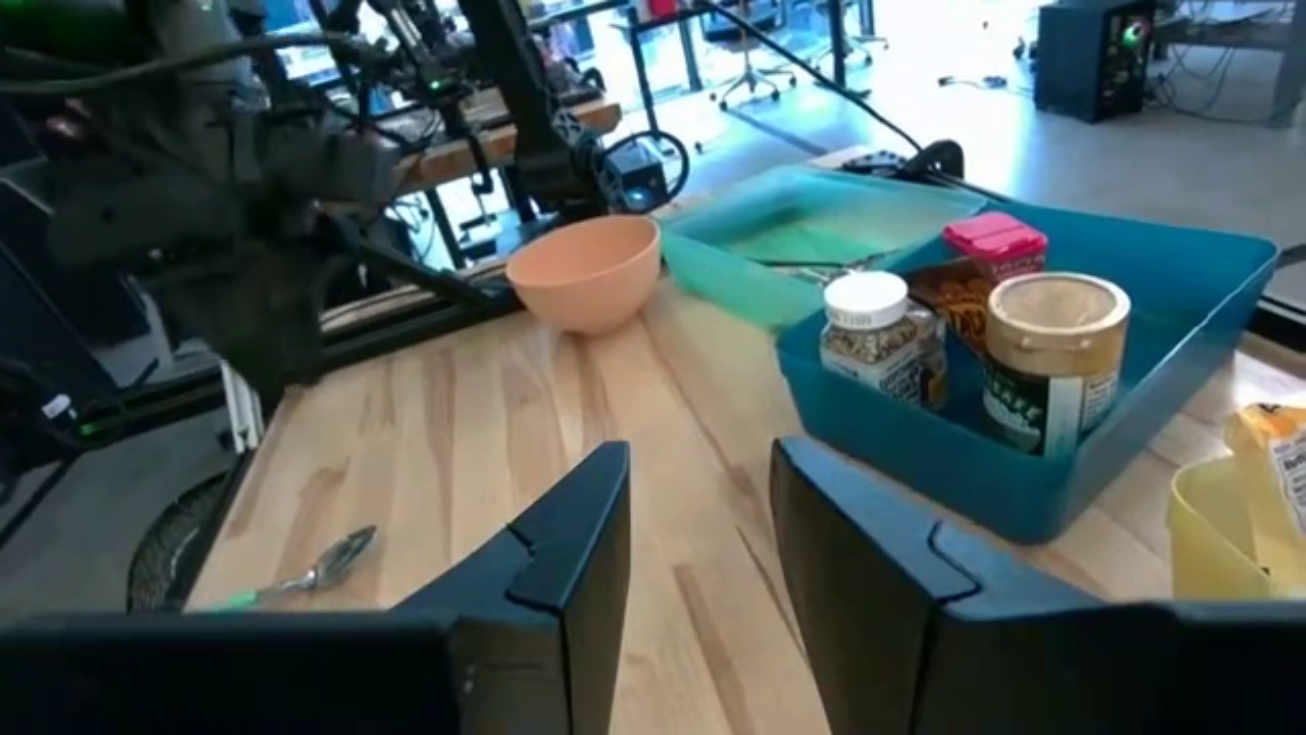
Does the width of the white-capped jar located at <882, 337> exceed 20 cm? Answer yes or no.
no
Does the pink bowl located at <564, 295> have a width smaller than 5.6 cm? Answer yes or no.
no
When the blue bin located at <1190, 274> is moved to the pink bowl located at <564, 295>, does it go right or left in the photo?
left
